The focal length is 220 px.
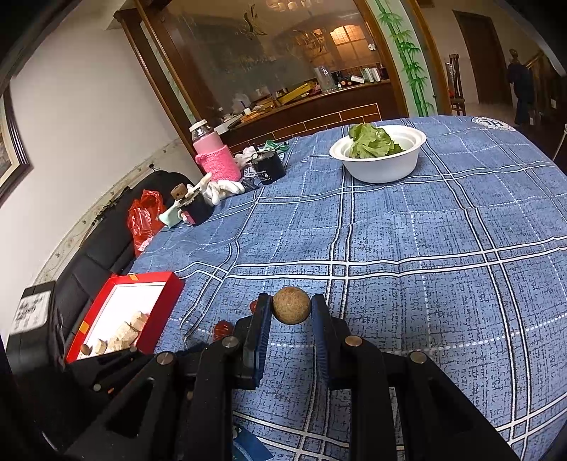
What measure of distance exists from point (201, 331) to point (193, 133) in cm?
45.8

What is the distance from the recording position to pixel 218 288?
247 millimetres

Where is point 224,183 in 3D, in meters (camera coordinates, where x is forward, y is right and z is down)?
(0.419, -0.132, -0.122)

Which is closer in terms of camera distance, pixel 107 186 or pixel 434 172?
pixel 434 172

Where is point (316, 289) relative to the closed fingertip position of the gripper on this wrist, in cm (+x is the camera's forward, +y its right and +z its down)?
(6.7, 2.4, 0.5)

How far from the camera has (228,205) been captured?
41.3cm

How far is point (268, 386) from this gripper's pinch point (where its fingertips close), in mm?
77

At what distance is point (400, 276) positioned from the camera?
170mm

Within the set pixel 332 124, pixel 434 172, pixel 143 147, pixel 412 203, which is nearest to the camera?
pixel 412 203

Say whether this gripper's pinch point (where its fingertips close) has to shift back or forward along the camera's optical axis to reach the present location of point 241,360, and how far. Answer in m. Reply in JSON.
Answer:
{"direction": "back", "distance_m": 0.059}

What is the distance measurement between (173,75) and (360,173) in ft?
5.155

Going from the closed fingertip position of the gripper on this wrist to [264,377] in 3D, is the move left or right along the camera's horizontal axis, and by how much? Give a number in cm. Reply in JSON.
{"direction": "left", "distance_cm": 2.1}

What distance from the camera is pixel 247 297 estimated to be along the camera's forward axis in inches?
8.71

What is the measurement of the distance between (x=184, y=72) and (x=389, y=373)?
5.766ft

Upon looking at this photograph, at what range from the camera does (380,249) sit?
20.0 centimetres

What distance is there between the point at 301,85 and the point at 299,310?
125.1cm

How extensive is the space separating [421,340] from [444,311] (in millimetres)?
30

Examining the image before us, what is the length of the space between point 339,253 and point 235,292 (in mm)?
118

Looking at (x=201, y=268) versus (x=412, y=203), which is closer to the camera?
(x=412, y=203)

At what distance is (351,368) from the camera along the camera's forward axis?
68 millimetres

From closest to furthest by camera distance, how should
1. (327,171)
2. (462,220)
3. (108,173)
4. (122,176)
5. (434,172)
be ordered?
(462,220) → (434,172) → (327,171) → (108,173) → (122,176)

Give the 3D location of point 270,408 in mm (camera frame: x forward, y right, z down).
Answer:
(128, -14, 122)

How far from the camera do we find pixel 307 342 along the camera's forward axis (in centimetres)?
15.9

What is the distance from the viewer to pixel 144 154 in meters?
1.319

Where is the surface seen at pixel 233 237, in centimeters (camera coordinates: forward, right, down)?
(32.3, -8.4, -1.0)

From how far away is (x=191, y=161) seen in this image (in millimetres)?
1692

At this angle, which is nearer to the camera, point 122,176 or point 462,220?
point 462,220
